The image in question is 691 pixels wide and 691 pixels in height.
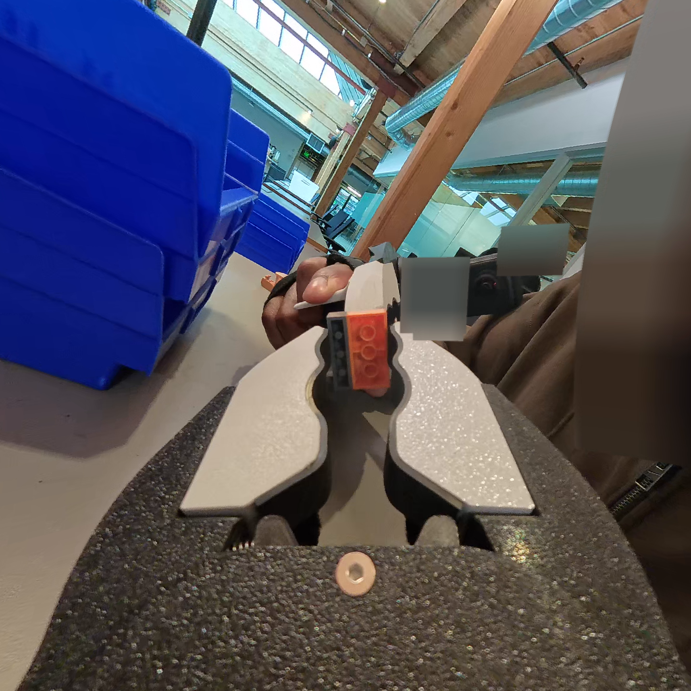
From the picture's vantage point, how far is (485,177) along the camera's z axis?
458.4cm

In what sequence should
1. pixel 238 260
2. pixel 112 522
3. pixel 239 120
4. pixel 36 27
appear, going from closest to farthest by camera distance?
pixel 112 522
pixel 36 27
pixel 239 120
pixel 238 260

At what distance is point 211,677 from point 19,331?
20.6 centimetres

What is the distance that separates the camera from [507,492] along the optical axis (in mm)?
63

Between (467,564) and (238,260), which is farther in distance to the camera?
(238,260)

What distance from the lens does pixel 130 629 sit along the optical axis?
0.146 feet

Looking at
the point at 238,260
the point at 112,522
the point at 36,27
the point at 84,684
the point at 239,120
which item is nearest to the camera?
the point at 84,684

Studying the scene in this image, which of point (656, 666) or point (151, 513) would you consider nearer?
point (656, 666)

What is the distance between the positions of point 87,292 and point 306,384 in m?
0.14

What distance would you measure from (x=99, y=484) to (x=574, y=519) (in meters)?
0.19

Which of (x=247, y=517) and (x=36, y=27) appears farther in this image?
(x=36, y=27)

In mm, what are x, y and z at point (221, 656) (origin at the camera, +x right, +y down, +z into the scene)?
(-16, 40, 42)

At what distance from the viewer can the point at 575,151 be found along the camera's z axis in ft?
8.48

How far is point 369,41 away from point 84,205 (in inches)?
260.04

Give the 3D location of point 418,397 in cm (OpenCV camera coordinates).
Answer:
(2.0, 1.4, 8.8)

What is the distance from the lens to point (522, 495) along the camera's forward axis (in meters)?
0.06

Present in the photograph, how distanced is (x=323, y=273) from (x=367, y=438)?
0.18m

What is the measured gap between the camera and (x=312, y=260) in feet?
0.74

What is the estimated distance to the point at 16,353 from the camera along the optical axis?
180 millimetres

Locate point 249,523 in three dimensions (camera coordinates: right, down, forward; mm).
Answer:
(-18, 34, 63)

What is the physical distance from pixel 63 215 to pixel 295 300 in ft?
0.43

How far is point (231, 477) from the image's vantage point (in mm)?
69

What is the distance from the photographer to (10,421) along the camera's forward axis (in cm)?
15.8
